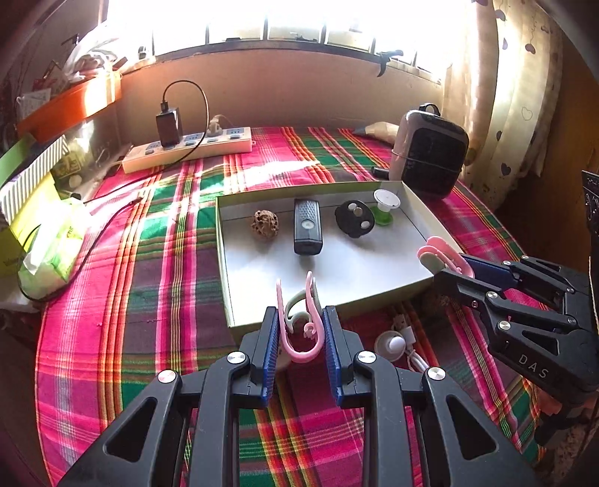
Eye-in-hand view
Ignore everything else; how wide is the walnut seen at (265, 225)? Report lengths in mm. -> 25 mm, roughly.
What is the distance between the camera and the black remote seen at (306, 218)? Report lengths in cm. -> Looks like 23.1 cm.
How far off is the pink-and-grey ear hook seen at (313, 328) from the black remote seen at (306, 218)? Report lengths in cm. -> About 14.1 cm apart.
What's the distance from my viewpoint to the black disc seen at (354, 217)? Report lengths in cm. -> Its depth is about 24.5 cm.
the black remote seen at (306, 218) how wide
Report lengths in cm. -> Somewhere near 2.6 cm.
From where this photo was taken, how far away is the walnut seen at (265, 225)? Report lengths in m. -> Roughly 0.219 m.
